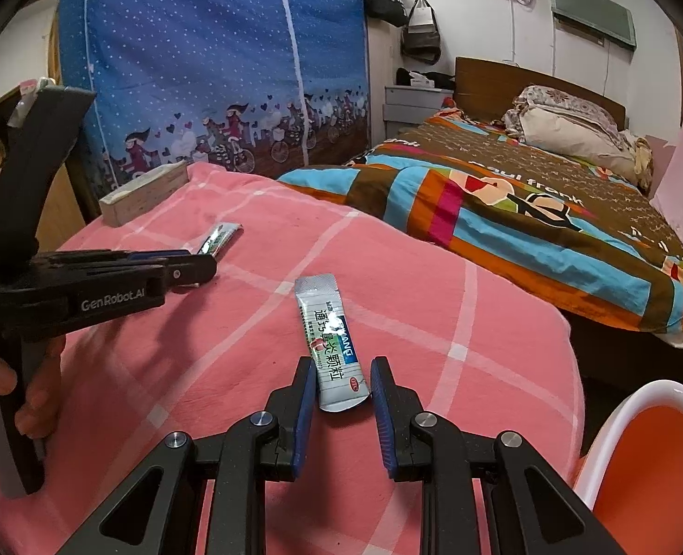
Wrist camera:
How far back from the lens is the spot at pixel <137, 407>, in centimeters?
It's 9.9 centimeters away.

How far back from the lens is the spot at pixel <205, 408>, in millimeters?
The camera is 105 millimeters from the spot at pixel <205, 408>.

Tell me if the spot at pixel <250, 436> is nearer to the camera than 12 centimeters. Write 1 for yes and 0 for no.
1

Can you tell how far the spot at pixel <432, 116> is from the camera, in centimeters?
153.6 centimeters or so.

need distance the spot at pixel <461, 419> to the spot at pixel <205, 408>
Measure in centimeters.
Roughly 11.3 centimeters in a straight line.

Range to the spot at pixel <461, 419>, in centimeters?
Approximately 10.6 centimeters.

